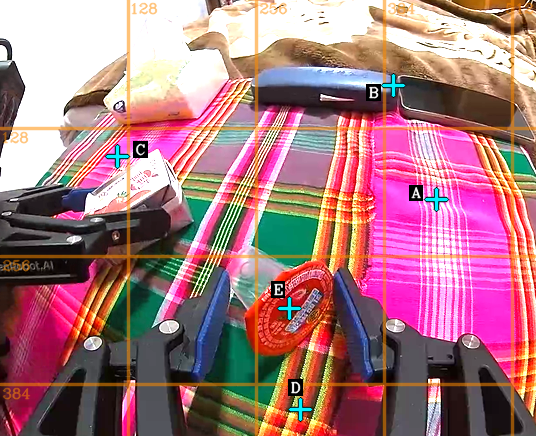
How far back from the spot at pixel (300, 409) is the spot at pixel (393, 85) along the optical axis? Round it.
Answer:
10 centimetres
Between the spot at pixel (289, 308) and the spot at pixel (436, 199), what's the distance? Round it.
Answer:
12 centimetres
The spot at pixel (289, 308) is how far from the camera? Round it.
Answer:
10 centimetres
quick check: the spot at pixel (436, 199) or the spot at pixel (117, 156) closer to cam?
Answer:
the spot at pixel (436, 199)
